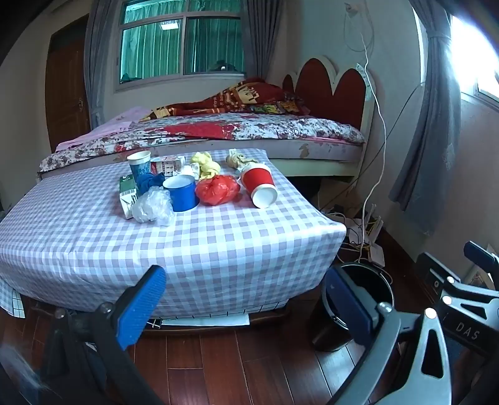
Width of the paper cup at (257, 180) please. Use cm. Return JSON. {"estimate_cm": 5.5}
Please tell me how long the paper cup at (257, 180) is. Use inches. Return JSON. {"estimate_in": 4.0}
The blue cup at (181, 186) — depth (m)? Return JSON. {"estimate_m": 0.352}
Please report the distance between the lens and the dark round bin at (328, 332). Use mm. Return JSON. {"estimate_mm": 407}
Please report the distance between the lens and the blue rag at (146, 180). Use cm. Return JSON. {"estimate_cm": 40.5}
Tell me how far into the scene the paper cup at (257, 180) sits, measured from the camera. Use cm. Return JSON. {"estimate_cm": 36.5}
